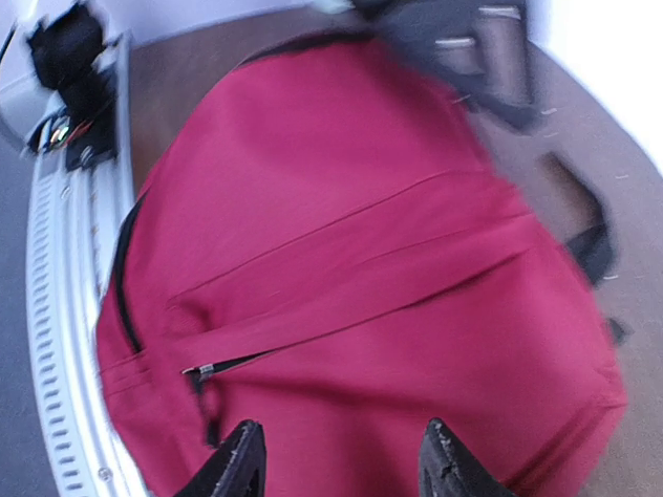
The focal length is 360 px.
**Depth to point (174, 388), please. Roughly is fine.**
18 centimeters

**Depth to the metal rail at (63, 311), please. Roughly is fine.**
25 centimeters

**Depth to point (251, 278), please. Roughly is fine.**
20 centimeters

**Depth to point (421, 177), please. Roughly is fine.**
22 centimeters

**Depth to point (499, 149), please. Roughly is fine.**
36 centimeters

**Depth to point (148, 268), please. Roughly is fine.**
20 centimeters

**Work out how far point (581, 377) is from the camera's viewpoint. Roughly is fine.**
16 centimeters

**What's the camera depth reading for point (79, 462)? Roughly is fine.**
19 centimeters

